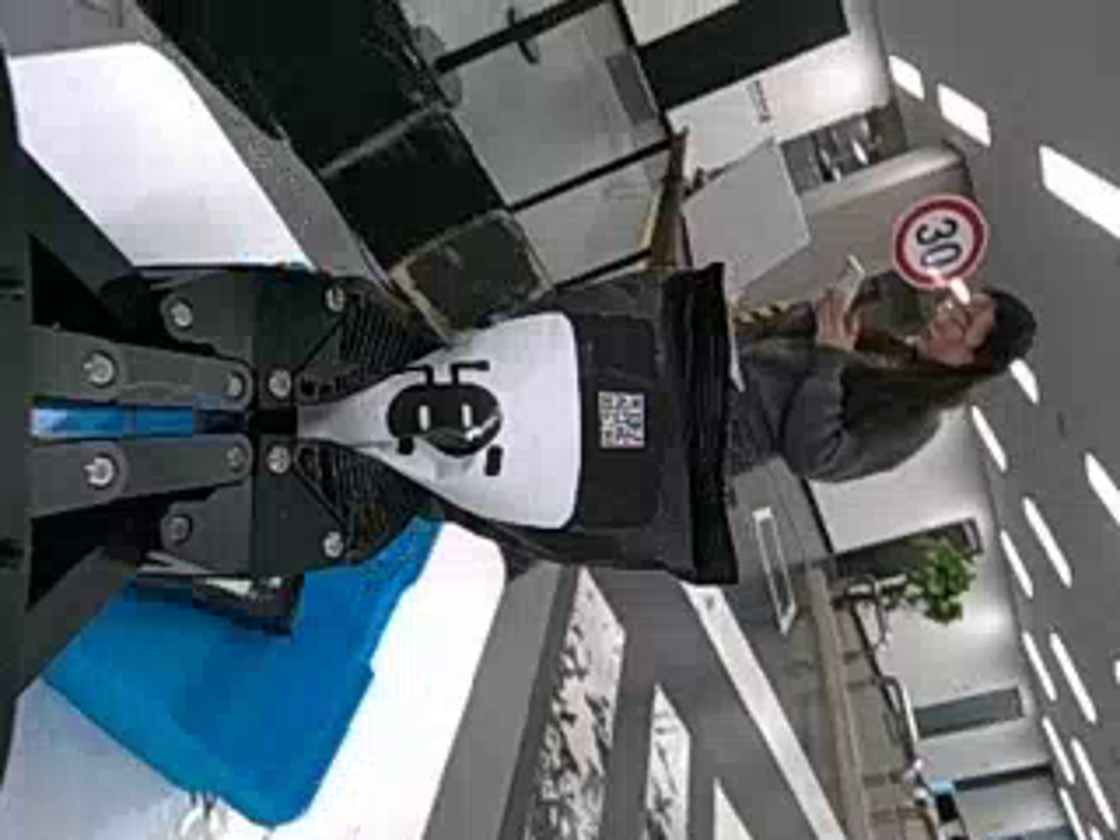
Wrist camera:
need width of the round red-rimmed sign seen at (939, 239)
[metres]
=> roughly 0.42 m
